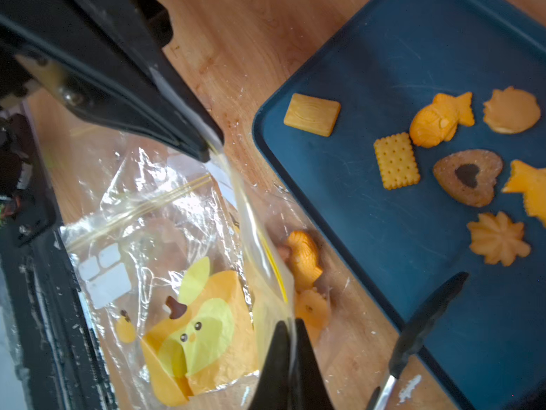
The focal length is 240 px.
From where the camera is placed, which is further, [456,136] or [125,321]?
[125,321]

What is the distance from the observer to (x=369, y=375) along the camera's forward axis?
0.715ft

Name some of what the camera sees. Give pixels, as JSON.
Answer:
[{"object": "clear resealable bag", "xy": [253, 219]}]

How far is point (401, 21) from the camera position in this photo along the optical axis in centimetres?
24.3

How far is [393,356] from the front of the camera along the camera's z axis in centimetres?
18.8

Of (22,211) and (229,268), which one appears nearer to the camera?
(229,268)

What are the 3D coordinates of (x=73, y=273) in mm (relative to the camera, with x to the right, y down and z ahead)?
(-268, 86, 341)

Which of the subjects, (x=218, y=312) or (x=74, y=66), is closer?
(x=74, y=66)

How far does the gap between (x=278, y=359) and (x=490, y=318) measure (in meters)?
0.224

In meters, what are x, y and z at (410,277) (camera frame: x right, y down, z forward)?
(0.129, 0.063, 0.214)

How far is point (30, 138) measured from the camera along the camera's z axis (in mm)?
399

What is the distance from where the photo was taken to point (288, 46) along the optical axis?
0.941 ft

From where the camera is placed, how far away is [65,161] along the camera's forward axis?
369 mm

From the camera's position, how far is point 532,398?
17.6 cm

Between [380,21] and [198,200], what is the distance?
0.283m

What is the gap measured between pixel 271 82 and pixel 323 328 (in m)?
0.265

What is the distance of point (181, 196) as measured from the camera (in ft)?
0.968

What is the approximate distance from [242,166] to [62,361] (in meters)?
0.325
